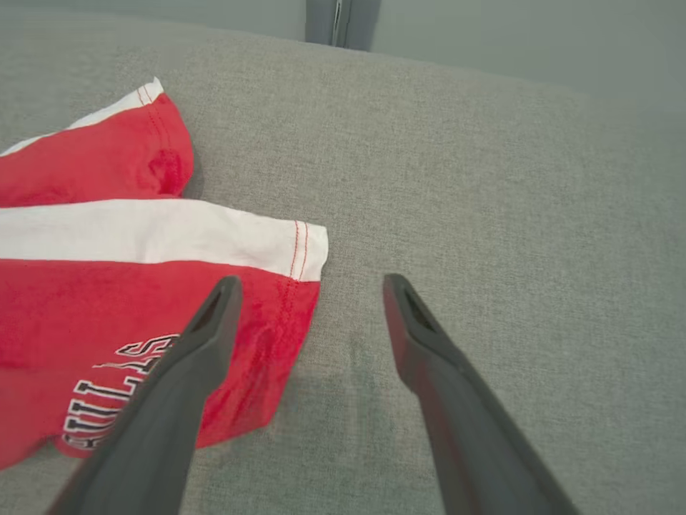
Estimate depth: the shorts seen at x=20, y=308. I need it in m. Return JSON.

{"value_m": 0.140}

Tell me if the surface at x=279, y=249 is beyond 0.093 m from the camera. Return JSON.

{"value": true}

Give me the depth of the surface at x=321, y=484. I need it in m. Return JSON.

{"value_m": 0.178}

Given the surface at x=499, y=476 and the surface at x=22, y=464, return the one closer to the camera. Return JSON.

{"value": "surface at x=499, y=476"}

